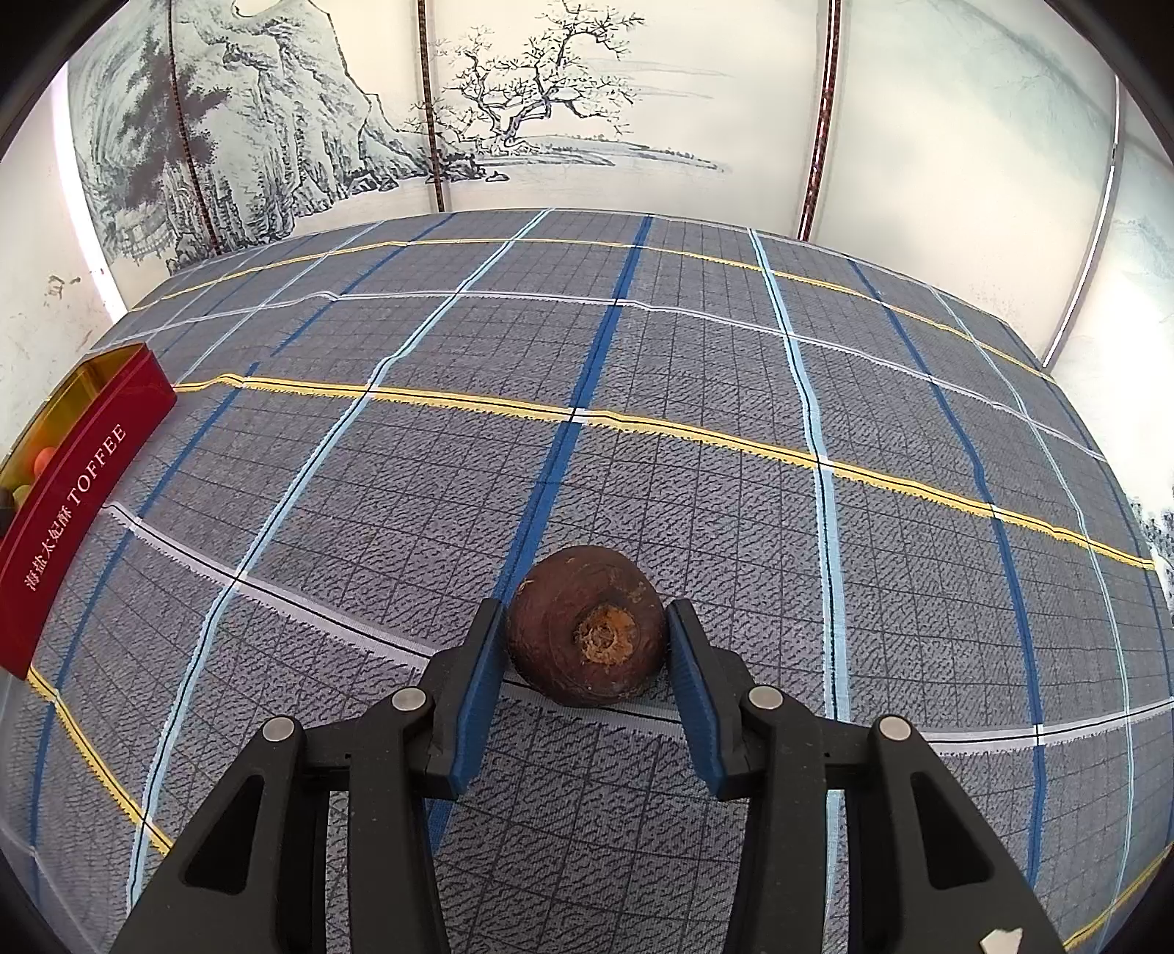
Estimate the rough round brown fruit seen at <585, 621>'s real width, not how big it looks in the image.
0.039 m
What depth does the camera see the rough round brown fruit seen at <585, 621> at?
0.101 m
